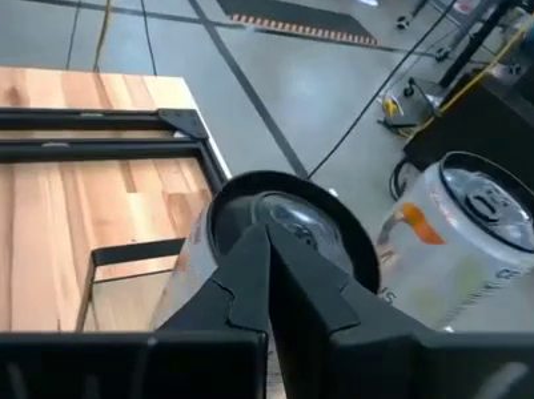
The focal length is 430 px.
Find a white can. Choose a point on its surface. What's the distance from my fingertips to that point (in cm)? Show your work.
Where the fingertips would meet: at (271, 241), depth: about 10.9 cm
White can: at (468, 236), depth: about 16.6 cm
Forward = object depth - fingertip depth = 16.6 - 10.9 = 5.7 cm
Right of the fingertips: about 8.2 cm
Down from the fingertips: about 0.8 cm
Total distance = sqrt(forward^2 + right^2 + down^2) = sqrt(5.7^2 + 8.2^2 + 0.8^2) = 10.0 cm
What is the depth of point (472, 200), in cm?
17.5
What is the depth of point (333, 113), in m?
2.51
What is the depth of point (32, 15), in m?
2.21
